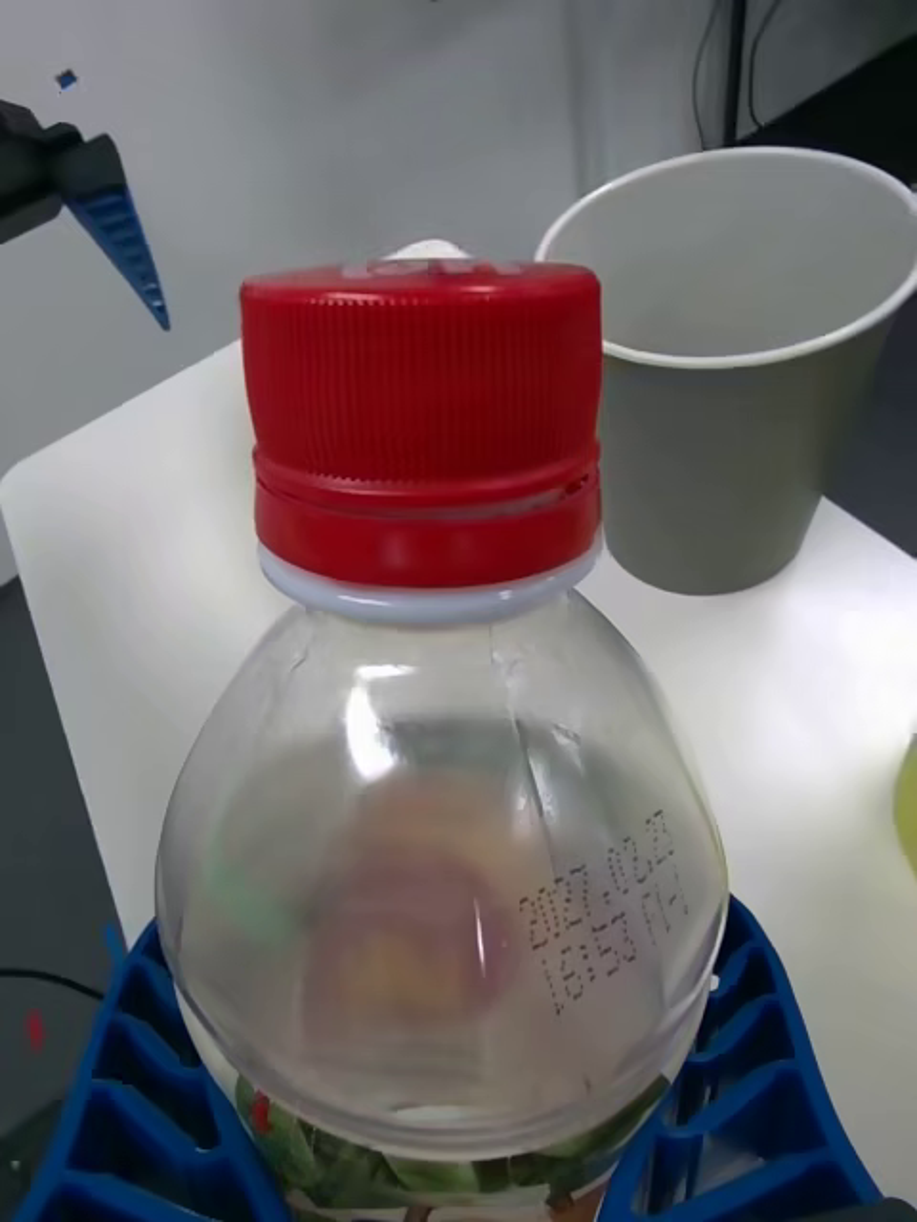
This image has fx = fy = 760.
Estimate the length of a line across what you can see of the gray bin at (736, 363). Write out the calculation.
Physical size ≈ 26.1 cm
Edges: (708, 152), (803, 539)
Apparent size = √((803 - 708)² + (539 - 152)²) = 398 px
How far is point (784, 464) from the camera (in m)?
0.43
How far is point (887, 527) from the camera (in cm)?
136.0
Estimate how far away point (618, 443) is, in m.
0.46
